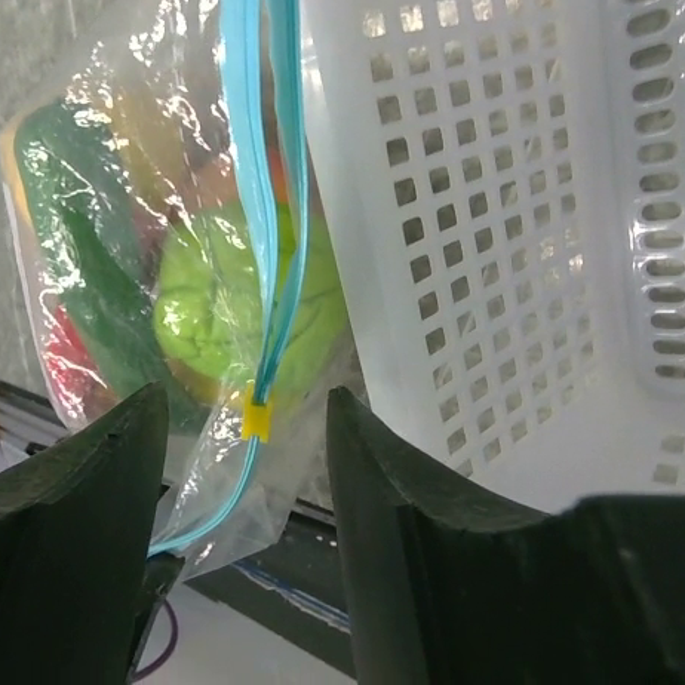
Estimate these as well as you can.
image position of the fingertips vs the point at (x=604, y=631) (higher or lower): Higher.
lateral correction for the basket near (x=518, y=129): Right.
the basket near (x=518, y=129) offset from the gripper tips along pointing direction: 2.9 in.
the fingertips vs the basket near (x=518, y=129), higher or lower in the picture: Lower.
